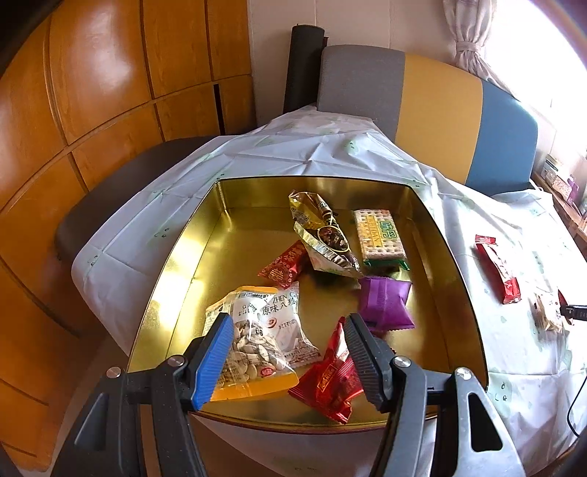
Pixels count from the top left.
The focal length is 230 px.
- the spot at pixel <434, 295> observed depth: 20.6 cm
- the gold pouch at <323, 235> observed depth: 20.7 cm
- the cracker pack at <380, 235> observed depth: 23.8 cm
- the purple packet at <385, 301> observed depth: 17.1 cm
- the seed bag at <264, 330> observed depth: 17.3 cm
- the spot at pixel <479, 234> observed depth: 27.8 cm
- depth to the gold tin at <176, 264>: 21.0 cm
